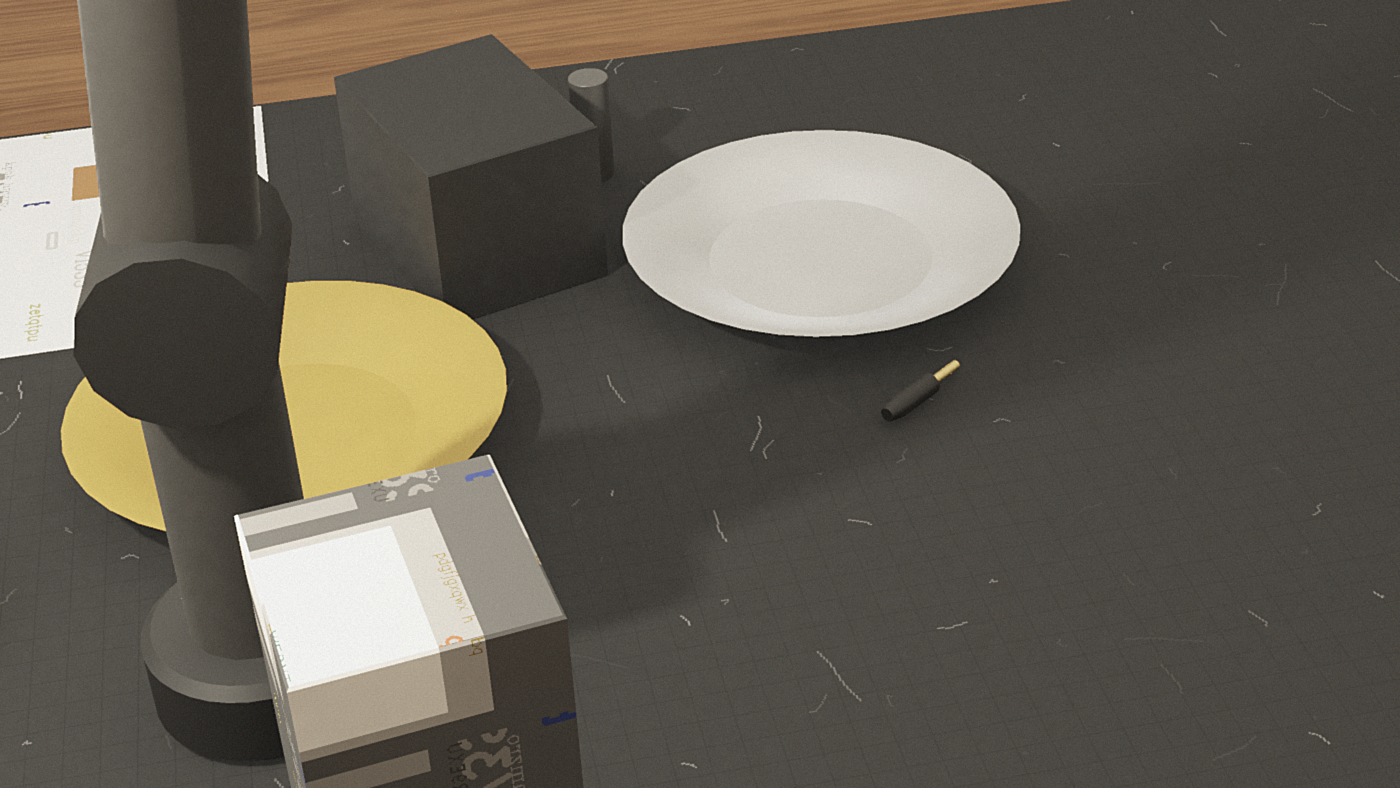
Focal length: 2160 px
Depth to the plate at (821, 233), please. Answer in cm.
100.9 cm.
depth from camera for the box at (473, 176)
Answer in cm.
92.9 cm.
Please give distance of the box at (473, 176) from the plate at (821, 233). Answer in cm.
17.4 cm.
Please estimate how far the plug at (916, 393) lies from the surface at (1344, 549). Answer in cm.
18.2 cm.
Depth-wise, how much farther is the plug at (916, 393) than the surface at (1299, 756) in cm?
16.5 cm.
